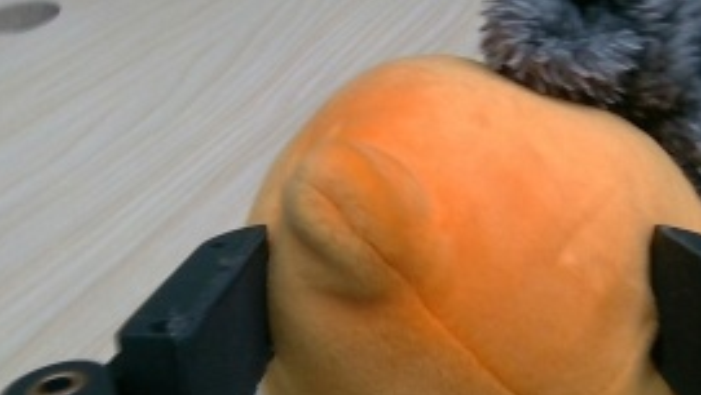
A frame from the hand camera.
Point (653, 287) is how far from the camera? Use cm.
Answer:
Roughly 8.5 centimeters from the viewpoint.
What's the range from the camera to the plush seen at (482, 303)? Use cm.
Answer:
7.9 centimeters, roughly.
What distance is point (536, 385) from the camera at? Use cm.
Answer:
Approximately 7.6 centimeters.
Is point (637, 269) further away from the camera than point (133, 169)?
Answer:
No.
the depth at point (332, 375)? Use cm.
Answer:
The depth is 8.4 centimeters.
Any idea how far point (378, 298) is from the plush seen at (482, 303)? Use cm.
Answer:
It comes to 1.5 centimeters.
